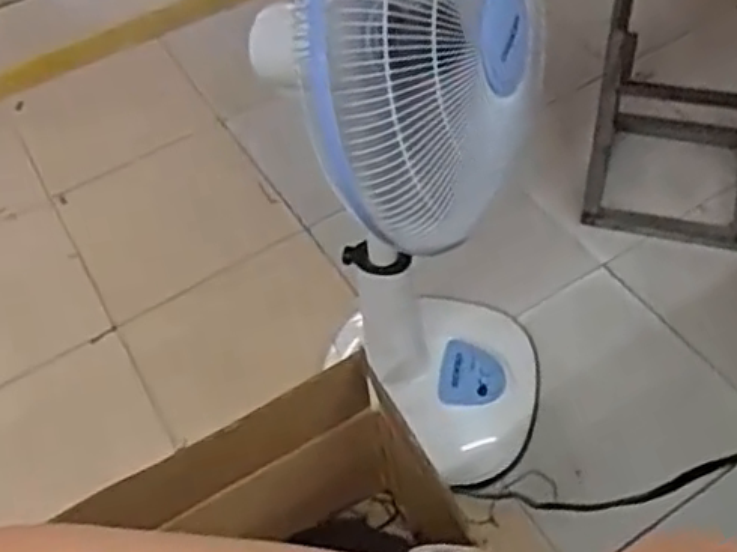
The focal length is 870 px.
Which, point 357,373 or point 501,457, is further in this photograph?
point 501,457

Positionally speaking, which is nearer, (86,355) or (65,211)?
(86,355)

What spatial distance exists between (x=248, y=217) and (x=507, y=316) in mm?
587

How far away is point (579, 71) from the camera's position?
1928 millimetres

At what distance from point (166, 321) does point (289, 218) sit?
1.029ft

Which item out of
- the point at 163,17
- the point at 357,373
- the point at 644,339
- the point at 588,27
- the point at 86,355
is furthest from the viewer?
the point at 163,17

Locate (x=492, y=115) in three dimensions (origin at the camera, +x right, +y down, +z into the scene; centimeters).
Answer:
(12.2, -15.8, 84.4)

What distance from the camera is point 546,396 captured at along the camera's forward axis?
146.9 centimetres

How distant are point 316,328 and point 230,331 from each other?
16.7cm

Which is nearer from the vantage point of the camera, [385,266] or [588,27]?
[385,266]

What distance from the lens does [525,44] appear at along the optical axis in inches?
34.17

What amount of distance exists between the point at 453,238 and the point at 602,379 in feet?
2.20

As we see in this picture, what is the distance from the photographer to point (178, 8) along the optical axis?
2232 mm

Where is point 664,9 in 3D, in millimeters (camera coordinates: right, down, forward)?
(609, -547, 1743)

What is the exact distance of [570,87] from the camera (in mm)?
1968

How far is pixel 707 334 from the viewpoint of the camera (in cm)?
148.3

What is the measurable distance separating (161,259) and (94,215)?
0.20 meters

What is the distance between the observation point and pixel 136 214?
1853 mm

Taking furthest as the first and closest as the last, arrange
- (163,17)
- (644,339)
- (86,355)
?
(163,17)
(86,355)
(644,339)

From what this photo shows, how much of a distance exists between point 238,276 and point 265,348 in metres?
0.17

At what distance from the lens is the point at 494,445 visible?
4.837ft

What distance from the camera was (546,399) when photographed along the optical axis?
4.822 feet

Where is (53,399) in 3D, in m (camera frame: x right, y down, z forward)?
(-0.580, 0.224, 1.639)
